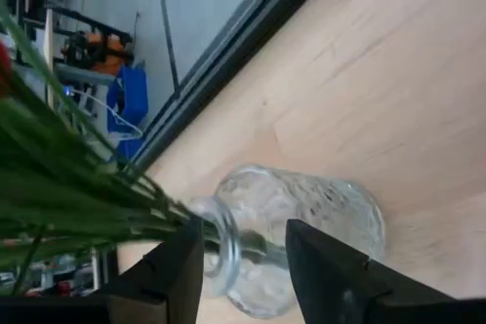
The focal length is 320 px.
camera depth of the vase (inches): 5
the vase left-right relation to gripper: right
